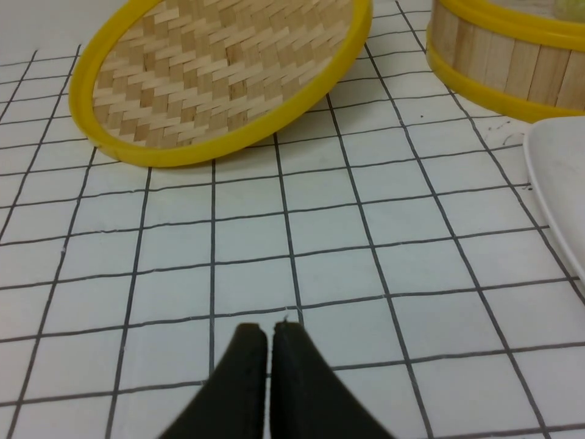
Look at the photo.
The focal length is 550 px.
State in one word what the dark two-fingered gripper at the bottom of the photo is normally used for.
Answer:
Grasping
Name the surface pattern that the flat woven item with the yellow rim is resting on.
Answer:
A white grid with dark lines
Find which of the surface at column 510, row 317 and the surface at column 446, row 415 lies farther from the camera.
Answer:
surface at column 510, row 317
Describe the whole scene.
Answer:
A white surface marked with a grid of dark lines fills most of the view. A flat woven item with a yellow rim lies at the upper left, part of a yellow-banded round container is at the upper right, and a smooth white object is cut off at the right edge. Dark gripper fingers reach in from the bottom.
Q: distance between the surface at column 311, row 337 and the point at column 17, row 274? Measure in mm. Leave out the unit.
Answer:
187
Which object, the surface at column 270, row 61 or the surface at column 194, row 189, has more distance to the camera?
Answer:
surface at column 270, row 61
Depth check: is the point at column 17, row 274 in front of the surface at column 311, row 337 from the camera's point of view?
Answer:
no
